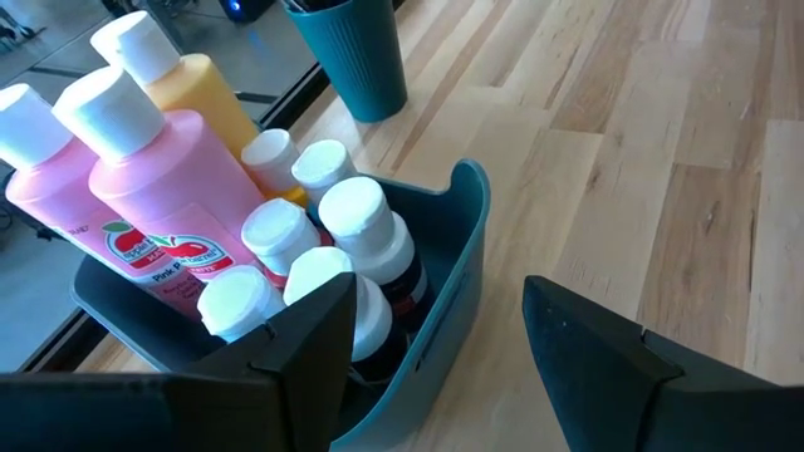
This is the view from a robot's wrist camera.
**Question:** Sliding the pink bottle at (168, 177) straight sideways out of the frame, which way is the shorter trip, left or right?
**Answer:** Left.

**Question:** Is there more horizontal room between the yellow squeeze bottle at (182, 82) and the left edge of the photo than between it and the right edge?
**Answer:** No.

